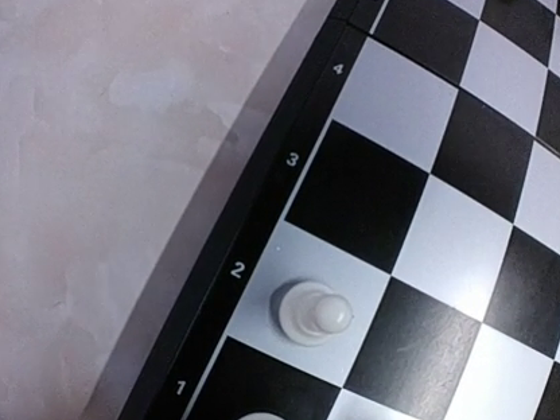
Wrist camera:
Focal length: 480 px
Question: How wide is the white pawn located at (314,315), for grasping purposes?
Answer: about 16 mm

